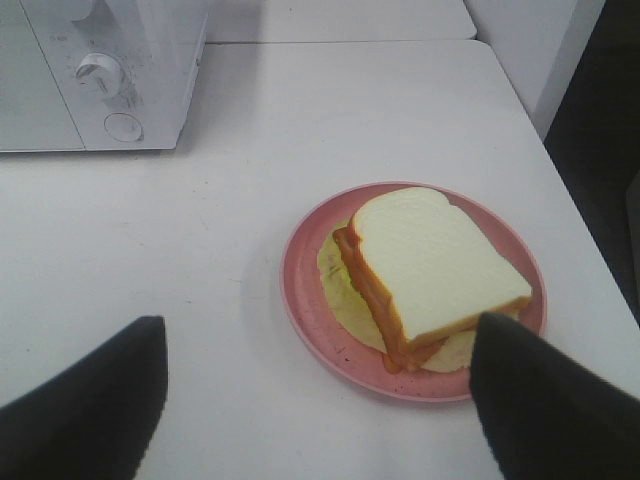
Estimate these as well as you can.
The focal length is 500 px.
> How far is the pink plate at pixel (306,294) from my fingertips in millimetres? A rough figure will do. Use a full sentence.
The separation between the fingertips and the pink plate at pixel (306,294) measures 294mm.
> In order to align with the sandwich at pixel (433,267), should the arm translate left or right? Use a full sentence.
To grasp the sandwich at pixel (433,267), the jaws have to slide right.
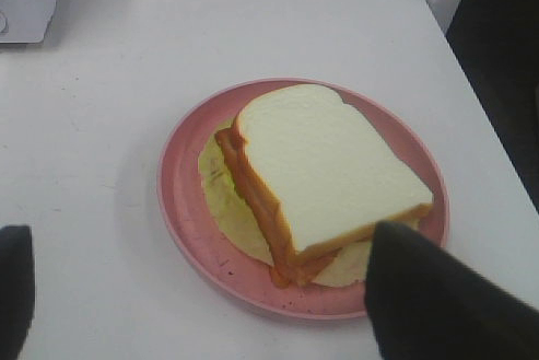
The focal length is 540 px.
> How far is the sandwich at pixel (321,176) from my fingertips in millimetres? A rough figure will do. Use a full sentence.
The separation between the fingertips and the sandwich at pixel (321,176) measures 268mm.
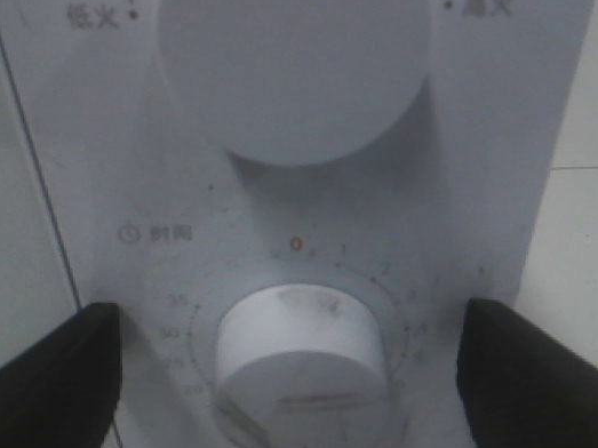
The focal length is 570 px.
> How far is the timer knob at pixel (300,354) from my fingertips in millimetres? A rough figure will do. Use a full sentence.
The separation between the fingertips and the timer knob at pixel (300,354) measures 8mm.
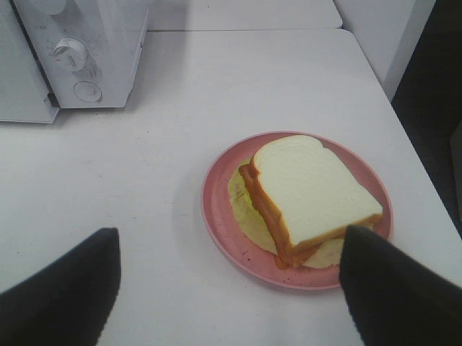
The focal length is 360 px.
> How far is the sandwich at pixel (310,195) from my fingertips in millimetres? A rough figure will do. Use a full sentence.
The separation between the fingertips and the sandwich at pixel (310,195) measures 268mm.
